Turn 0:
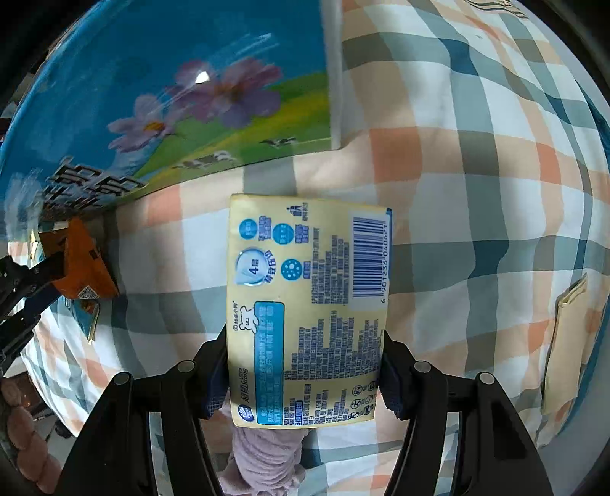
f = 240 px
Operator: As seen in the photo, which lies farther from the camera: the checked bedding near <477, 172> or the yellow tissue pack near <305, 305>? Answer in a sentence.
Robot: The checked bedding is the farther one.
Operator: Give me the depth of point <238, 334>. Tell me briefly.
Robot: 81 mm.
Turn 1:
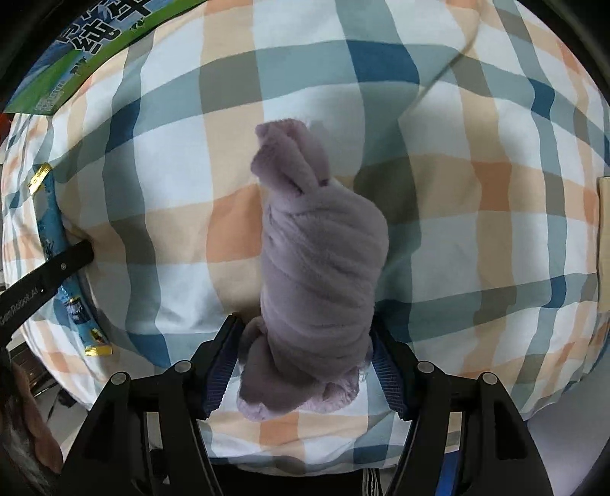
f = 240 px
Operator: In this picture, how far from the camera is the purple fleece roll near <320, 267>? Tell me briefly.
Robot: Roughly 70 mm from the viewpoint.
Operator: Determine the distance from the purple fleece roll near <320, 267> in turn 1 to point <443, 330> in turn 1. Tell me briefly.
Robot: Close to 84 mm.
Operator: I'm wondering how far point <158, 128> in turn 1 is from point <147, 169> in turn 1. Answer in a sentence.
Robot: It comes to 24 mm.
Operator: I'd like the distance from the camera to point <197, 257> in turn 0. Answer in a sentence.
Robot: It's 158 mm away.
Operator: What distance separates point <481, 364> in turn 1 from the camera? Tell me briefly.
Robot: About 106 mm.
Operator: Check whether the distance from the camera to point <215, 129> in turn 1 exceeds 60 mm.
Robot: yes
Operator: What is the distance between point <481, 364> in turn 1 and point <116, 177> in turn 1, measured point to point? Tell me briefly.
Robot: About 251 mm apart.
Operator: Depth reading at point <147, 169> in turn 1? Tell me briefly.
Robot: Roughly 100 mm.
